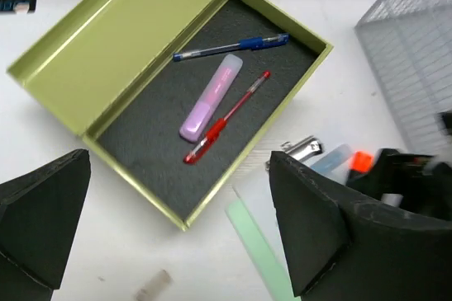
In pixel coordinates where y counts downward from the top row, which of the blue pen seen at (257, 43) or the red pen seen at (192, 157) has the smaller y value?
the blue pen

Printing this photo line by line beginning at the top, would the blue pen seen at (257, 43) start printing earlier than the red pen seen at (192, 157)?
yes

